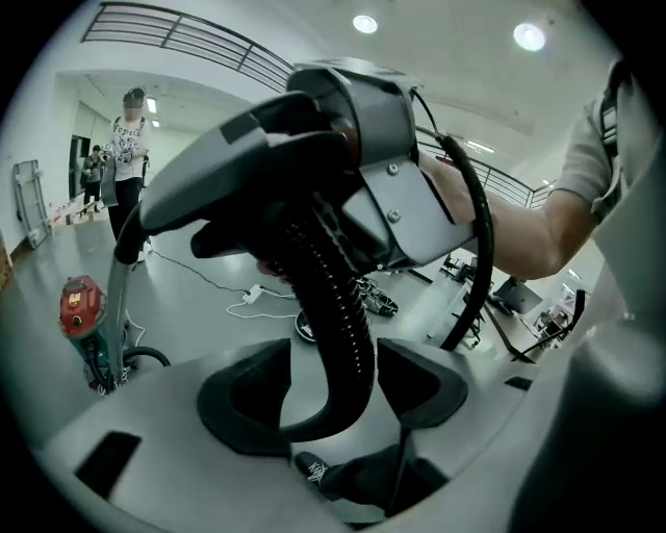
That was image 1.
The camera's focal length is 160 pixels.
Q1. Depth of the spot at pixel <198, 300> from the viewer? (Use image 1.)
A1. 1.00 meters.

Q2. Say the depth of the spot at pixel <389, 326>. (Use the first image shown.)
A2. 1.52 meters.

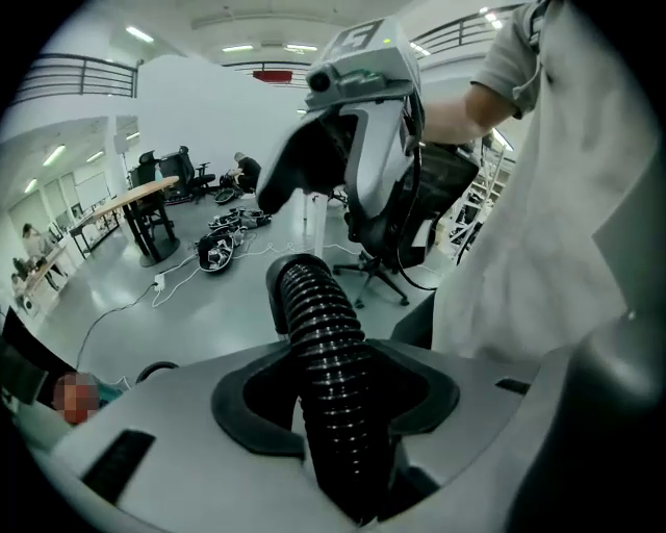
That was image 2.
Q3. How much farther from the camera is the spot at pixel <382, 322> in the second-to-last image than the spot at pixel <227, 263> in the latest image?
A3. 0.21 meters.

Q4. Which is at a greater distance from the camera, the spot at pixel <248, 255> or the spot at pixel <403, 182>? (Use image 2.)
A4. The spot at pixel <248, 255>.

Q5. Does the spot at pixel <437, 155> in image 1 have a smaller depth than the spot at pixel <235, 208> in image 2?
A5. No.

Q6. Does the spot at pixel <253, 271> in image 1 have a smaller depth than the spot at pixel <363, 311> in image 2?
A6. No.

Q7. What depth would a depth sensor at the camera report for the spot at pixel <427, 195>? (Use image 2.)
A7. 0.66 meters.

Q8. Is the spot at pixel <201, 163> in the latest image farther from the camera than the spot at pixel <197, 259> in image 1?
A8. Yes.

